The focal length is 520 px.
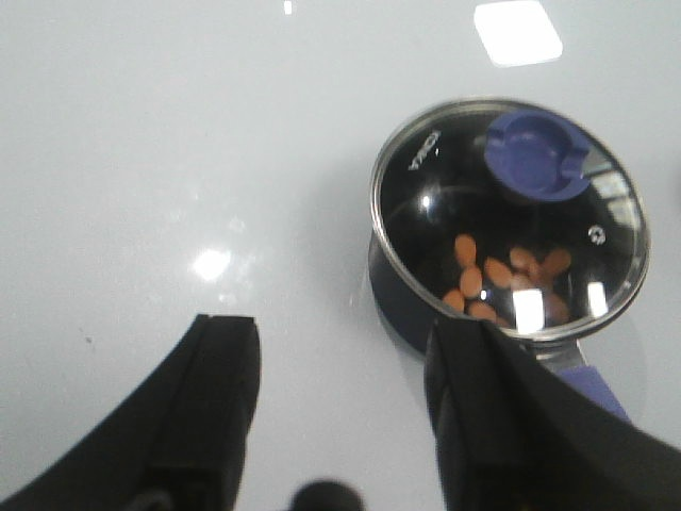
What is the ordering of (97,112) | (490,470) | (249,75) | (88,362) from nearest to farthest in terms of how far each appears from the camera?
(490,470) < (88,362) < (97,112) < (249,75)

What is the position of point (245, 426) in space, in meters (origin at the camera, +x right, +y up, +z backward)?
(-0.018, -0.035, -0.096)

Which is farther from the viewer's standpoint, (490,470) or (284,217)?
(284,217)

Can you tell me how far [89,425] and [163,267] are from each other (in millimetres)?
117

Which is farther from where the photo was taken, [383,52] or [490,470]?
[383,52]

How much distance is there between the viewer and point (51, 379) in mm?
351

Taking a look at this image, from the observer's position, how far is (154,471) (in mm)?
71

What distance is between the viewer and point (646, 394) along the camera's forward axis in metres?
0.366

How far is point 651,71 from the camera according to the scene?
0.539 meters

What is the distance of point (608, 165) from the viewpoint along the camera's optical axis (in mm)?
351

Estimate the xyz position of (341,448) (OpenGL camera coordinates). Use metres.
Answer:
(0.000, -0.140, -0.338)

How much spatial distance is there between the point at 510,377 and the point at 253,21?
0.523 metres

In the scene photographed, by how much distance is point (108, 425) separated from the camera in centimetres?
7.7

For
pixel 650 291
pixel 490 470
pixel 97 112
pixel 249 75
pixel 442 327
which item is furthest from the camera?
pixel 249 75

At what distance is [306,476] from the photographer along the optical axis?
328 mm

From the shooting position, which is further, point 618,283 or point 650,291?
point 650,291

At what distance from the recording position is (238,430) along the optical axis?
0.292ft

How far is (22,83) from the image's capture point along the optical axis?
18.90 inches

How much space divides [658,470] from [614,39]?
60.0cm

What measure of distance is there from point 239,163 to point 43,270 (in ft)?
0.561

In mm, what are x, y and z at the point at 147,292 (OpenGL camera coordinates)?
(-143, -45, -386)

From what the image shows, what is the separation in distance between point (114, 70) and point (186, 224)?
188mm

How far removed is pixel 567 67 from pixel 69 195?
1.583 feet
